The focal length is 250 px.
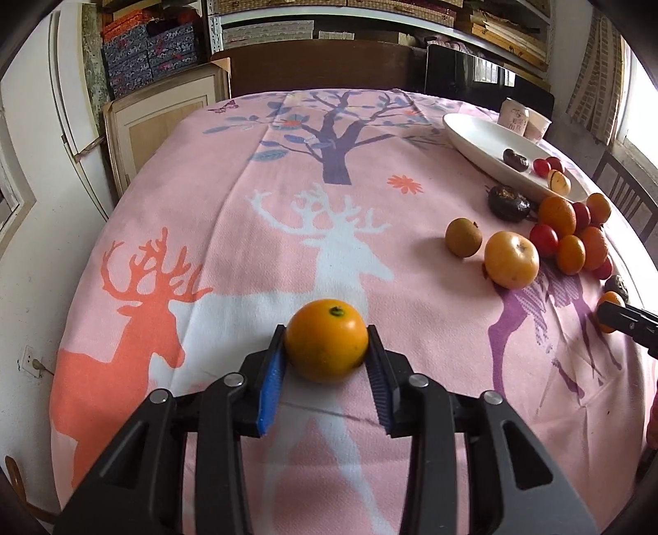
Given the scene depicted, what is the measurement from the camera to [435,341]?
0.125 m

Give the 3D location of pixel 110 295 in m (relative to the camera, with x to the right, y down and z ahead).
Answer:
(-0.146, 0.016, 0.124)

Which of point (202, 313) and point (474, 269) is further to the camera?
point (474, 269)

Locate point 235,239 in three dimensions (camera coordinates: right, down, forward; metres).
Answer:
(-0.061, -0.022, 0.162)

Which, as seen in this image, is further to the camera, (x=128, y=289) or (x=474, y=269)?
(x=474, y=269)

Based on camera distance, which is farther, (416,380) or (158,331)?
(158,331)

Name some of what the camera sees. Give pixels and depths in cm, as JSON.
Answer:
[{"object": "pink tablecloth", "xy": [230, 214], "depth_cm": 17.7}, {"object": "lone orange", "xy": [326, 347], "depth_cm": 9.6}]

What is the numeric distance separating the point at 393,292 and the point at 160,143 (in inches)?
46.61

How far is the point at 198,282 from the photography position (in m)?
0.141

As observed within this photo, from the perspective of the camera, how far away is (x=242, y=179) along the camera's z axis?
0.209 meters

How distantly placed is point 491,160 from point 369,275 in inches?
7.72

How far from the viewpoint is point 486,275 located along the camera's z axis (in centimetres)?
15.5

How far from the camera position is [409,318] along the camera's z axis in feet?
0.439

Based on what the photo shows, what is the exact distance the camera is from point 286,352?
0.358 ft

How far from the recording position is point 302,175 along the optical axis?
21.7cm

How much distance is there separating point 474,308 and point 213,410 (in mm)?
148

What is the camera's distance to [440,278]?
15.2cm

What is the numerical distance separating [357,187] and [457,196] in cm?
9.9
